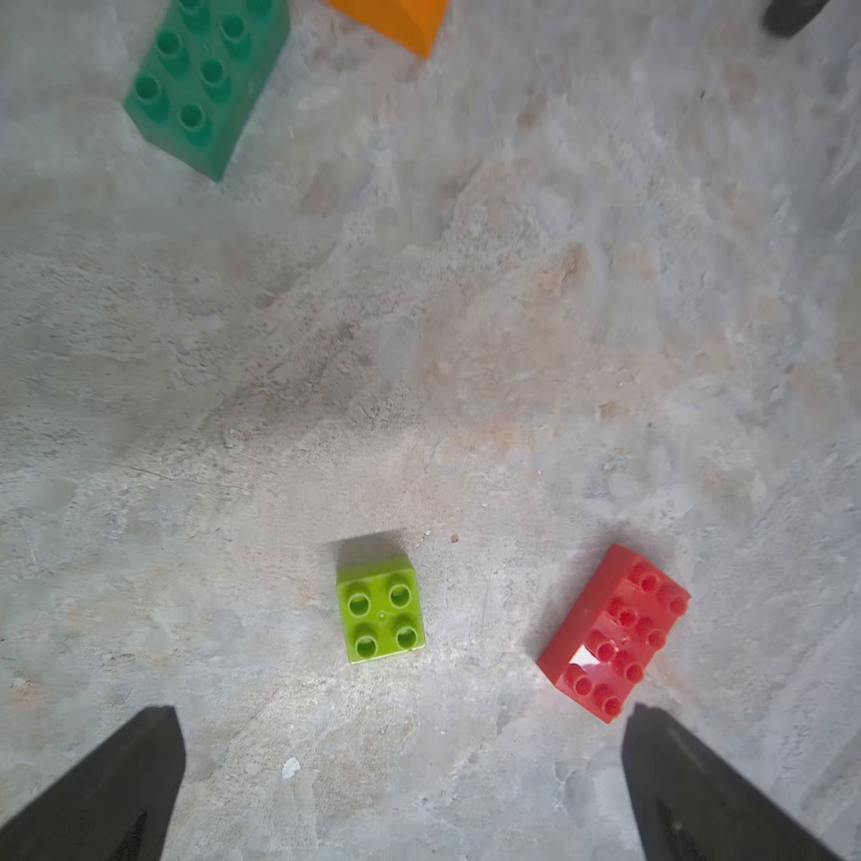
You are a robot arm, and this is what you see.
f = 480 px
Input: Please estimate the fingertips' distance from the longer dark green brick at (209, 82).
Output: Distance is 7.5 inches.
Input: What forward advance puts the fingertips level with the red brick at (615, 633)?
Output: Roughly 3.3 inches ahead of the tips.
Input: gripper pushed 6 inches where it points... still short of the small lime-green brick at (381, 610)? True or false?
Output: false
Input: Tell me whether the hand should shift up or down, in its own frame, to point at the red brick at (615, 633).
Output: To aim directly at the red brick at (615, 633), the end effector must shift, in its own frame, down.
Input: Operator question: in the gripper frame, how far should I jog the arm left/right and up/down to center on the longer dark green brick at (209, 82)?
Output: It's 2.6 inches to the left and 4.7 inches up.
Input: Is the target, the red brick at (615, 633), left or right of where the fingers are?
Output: Easy: right.
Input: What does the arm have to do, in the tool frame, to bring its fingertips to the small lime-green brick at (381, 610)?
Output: Using the gripper's own axes, the move from the fingertips to the small lime-green brick at (381, 610) is 0.4 inches to the left, 1.8 inches down and 3.1 inches forward.
